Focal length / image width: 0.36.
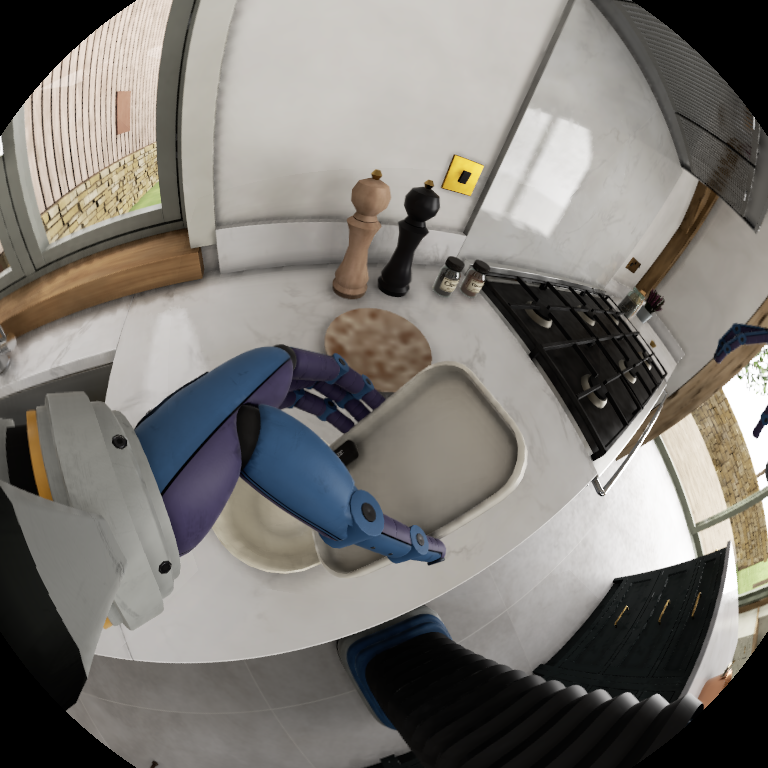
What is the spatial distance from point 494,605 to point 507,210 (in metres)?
1.595

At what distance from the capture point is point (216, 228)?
37.4 cm

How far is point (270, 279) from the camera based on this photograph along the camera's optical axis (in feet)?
1.546

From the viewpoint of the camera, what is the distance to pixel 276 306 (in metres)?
0.434

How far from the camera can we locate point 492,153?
1.388ft

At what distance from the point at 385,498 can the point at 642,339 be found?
1.652 m

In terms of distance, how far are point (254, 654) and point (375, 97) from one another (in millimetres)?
772

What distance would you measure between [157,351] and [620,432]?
35.49 inches

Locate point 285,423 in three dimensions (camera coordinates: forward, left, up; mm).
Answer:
(85, 32, -13)

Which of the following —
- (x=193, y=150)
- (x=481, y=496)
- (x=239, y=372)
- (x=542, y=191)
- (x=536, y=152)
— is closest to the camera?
(x=239, y=372)

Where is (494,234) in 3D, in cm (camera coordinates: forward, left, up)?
(61.7, -29.4, 39.7)

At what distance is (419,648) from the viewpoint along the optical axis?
578 mm

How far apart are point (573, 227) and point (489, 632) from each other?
1.738 m

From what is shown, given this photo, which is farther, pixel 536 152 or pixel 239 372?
pixel 536 152

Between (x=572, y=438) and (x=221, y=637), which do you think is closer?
(x=221, y=637)

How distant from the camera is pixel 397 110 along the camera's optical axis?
0.310 meters

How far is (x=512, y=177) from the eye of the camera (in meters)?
0.469

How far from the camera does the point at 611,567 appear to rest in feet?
3.768

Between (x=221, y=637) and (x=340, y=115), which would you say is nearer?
(x=221, y=637)

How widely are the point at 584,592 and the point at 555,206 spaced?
2017 millimetres

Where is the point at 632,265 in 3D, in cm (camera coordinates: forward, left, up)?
(103.8, -145.9, 69.6)

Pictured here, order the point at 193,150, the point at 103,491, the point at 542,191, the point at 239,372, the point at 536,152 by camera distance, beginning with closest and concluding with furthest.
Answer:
the point at 103,491
the point at 239,372
the point at 193,150
the point at 536,152
the point at 542,191

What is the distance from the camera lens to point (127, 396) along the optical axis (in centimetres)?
27.0
